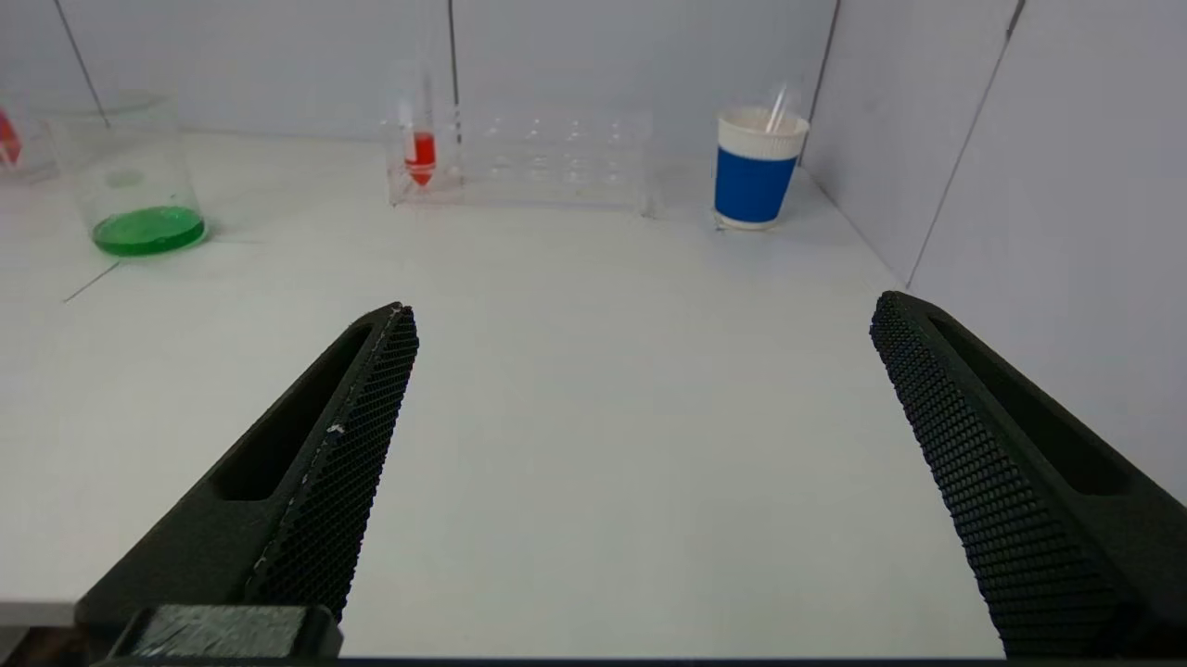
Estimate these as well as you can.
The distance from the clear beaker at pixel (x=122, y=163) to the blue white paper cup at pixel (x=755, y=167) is 18.3 inches.
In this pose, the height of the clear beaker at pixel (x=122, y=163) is 4.0 inches.
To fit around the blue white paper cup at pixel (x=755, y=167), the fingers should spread 2.5 inches.
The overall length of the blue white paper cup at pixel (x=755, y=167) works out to 4.3 inches.
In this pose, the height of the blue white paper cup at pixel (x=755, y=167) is 3.5 inches.
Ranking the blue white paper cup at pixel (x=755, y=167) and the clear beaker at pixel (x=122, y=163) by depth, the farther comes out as the blue white paper cup.
